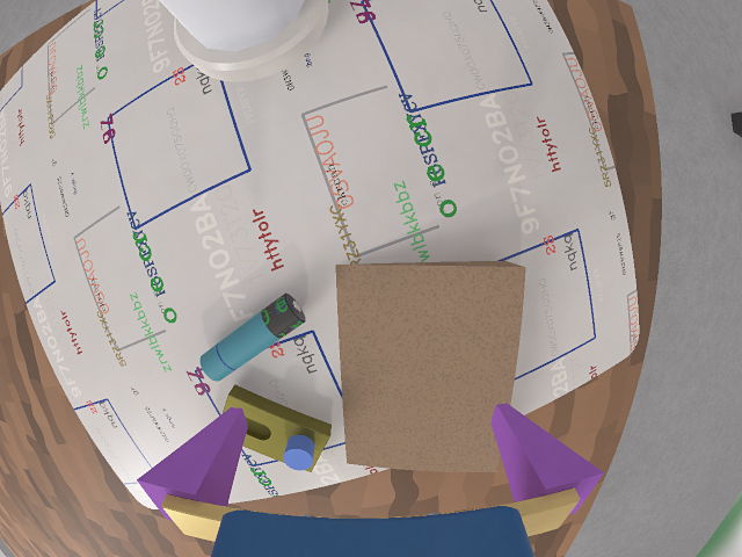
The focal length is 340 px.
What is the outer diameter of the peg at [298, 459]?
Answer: 1.7 centimetres
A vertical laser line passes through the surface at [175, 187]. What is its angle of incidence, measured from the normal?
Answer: 0°
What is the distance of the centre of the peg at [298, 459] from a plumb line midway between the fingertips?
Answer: 6.3 centimetres
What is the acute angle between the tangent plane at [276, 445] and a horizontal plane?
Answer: 0°
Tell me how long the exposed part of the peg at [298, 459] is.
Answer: 1.4 centimetres
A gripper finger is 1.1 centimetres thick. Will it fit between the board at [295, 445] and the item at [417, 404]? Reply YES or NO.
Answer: NO
